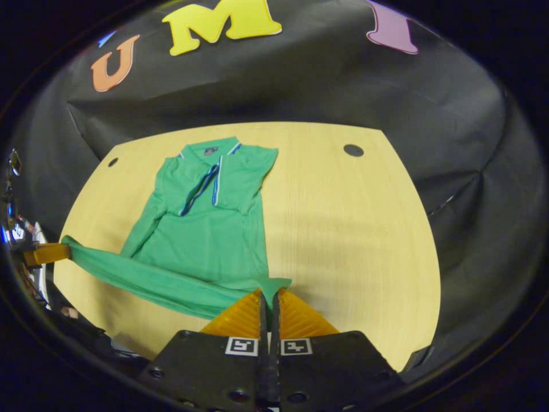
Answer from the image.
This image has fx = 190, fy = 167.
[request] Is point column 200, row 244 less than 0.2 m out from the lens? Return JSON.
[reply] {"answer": false}
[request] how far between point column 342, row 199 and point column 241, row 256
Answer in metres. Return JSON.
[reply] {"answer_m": 0.221}
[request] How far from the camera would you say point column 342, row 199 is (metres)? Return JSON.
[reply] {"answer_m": 0.340}
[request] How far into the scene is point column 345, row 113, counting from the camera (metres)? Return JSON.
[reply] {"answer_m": 0.472}
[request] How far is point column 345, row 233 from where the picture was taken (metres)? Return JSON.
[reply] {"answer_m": 0.296}
